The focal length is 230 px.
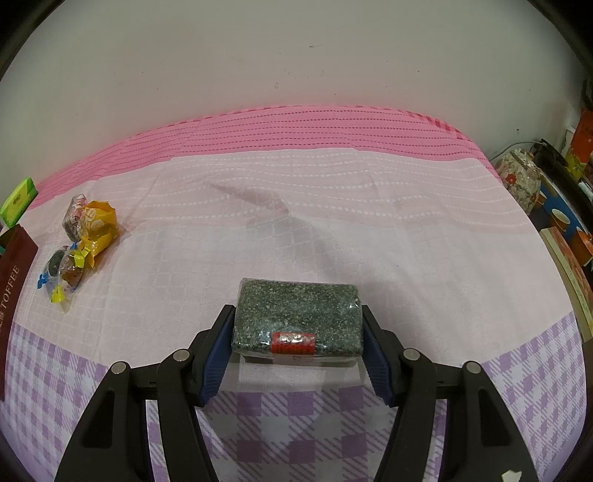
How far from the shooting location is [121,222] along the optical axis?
18.8 centimetres

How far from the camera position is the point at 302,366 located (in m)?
0.11

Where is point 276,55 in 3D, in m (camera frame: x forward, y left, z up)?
(0.264, 0.032, 0.309)

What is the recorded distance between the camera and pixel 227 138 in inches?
11.24

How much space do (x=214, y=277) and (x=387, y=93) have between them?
399mm

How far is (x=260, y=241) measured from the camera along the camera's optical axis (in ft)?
0.58

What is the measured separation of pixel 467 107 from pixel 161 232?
0.57 m

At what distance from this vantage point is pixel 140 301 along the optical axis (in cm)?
13.9

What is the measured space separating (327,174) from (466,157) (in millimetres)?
261

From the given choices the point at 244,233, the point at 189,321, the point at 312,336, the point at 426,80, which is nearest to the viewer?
the point at 312,336

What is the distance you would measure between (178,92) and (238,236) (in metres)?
0.32

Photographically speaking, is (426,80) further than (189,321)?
Yes

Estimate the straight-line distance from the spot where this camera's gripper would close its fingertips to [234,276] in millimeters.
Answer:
55

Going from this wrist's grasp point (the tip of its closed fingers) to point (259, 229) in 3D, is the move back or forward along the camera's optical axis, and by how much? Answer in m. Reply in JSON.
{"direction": "forward", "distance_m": 0.056}

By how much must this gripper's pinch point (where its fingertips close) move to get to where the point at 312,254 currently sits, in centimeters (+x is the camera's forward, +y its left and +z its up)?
(4.3, -1.1, 3.4)

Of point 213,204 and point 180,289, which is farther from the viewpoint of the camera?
point 213,204

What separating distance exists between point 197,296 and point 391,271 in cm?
14.2

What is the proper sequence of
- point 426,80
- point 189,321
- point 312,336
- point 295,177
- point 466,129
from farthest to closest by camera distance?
point 466,129 → point 426,80 → point 295,177 → point 189,321 → point 312,336

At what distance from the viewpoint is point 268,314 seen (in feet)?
0.33

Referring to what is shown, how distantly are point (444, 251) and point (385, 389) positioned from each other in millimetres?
161

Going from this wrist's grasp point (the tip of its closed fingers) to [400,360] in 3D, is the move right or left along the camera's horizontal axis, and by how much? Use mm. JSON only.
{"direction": "right", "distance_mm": 37}

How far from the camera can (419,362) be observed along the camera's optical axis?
0.07 meters

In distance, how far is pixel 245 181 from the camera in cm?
22.6

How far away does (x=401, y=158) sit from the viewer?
0.890ft

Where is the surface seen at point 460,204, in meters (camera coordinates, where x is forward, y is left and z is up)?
(0.223, -0.199, 0.056)

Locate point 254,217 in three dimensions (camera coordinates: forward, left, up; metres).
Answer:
(0.193, 0.036, 0.029)

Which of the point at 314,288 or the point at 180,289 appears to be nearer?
the point at 314,288
